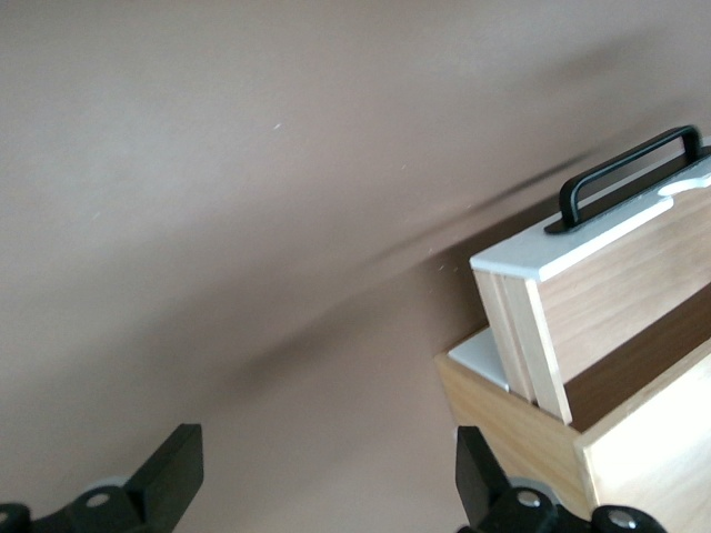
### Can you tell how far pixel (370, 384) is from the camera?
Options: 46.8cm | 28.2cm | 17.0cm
46.8cm

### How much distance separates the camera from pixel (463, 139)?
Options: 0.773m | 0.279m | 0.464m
0.464m

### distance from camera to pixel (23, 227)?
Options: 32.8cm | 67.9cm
32.8cm

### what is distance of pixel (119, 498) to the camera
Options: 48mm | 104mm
104mm

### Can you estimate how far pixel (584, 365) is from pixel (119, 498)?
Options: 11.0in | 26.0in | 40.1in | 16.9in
16.9in

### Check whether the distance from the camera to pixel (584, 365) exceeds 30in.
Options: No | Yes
No

